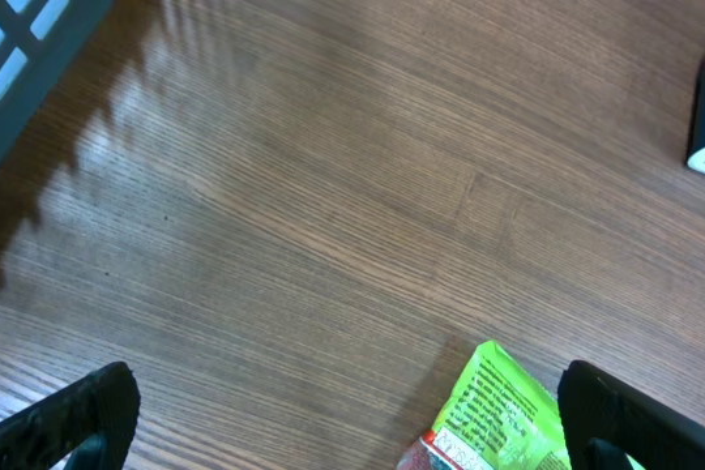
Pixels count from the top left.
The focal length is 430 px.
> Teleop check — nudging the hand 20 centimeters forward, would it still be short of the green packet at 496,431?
no
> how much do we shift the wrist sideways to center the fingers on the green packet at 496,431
8.6 centimeters to the right
